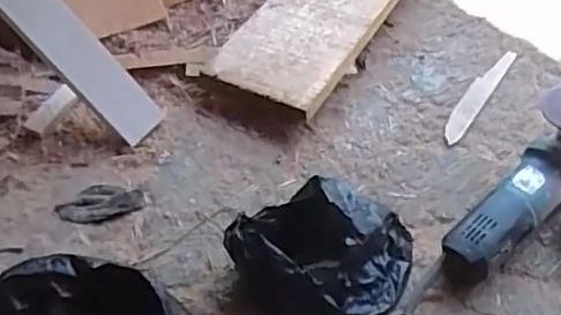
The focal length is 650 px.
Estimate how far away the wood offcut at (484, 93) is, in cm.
94.3
